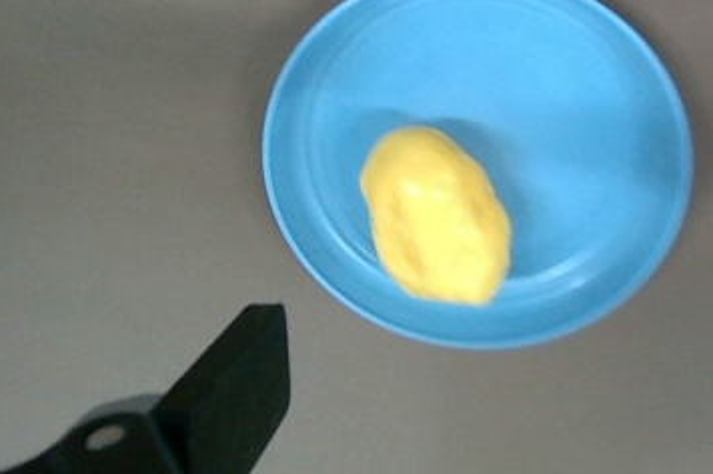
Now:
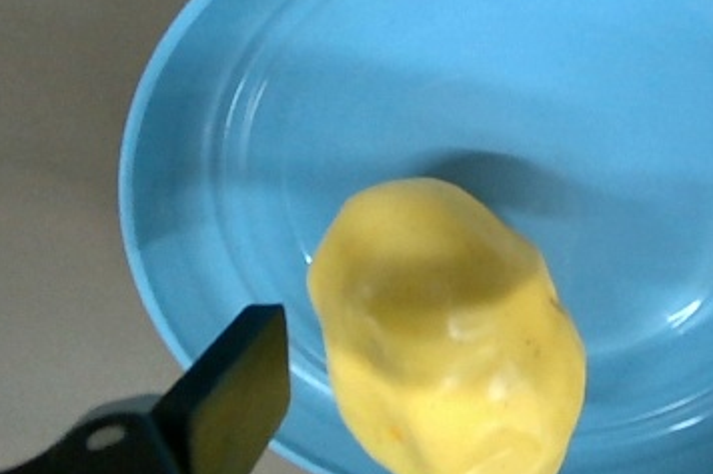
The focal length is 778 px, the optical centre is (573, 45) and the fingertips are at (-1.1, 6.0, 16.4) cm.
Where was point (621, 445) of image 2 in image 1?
[545, 298]
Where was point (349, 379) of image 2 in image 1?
[383, 228]
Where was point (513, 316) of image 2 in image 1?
[466, 190]
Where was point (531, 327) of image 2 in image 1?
[477, 198]
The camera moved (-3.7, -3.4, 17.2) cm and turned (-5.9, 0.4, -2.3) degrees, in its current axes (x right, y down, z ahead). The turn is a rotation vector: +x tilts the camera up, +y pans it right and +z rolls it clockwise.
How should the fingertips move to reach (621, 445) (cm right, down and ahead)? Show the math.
Same point in image 1: (545, 298)
Lens distortion: small
Without the rotation = (545, 298) rotated by (5.9, -0.4, 2.3) degrees = (532, 211)
Disparity in y = 211 - 445 = -234 px
Pixels from centre = 211 - 45 = 166 px
Depth = (focal length × move down - pixels from centre × move ahead) / disparity = (778 × (-3.4) - 166 × 17.2) / (-234) = (-2645.2 - 2855.2) / (-234) = -5500.4 / (-234) = 23.5 cm
Right of the camera = (x - centre x) × depth / focal length = (621 - 573) × 23.5 / 778 = 1.4 cm
Down from the camera = (y - centre y) × depth / focal length = (445 - 45) × 23.5 / 778 = 12.1 cm
Offset = (right, down, depth) - fingertips = (1.4, 12.1, 23.5) - (-1.1, 6.0, 16.4) = (2.5, 6.1, 7.1) cm
If I closed now, would that point be between the fingertips? no
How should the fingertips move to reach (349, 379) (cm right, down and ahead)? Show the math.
Same point in image 1: (383, 228)
Lens distortion: small
Without the rotation = (383, 228) rotated by (5.9, -0.4, 2.3) degrees = (375, 138)
Disparity in y = 138 - 379 = -241 px
Pixels from centre = 138 - 45 = 93 px
Depth = (focal length × move down - pixels from centre × move ahead) / disparity = (778 × (-3.4) - 93 × 17.2) / (-241) = (-2645.2 - 1599.6) / (-241) = -4244.8 / (-241) = 17.6 cm
Right of the camera = (x - centre x) × depth / focal length = (349 - 573) × 17.6 / 778 = -5.1 cm
Down from the camera = (y - centre y) × depth / focal length = (379 - 45) × 17.6 / 778 = 7.6 cm
Offset = (right, down, depth) - fingertips = (-5.1, 7.6, 17.6) - (-1.1, 6.0, 16.4) = (-4.0, 1.6, 1.2) cm
If I closed now, would that point be between the fingertips? maybe
